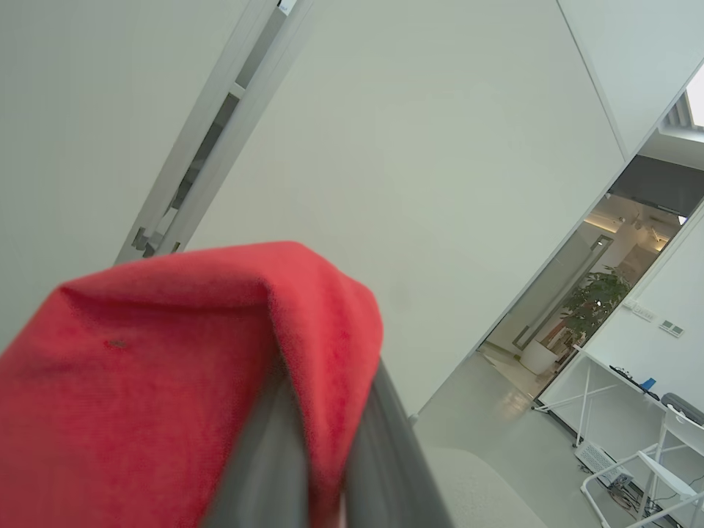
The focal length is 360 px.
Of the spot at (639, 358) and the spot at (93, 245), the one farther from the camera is the spot at (639, 358).
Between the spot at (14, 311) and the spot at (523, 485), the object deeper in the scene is the spot at (523, 485).
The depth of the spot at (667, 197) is 3.5 meters.
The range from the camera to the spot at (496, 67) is 0.7 meters.
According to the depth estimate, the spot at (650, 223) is 4.0 meters from the camera.
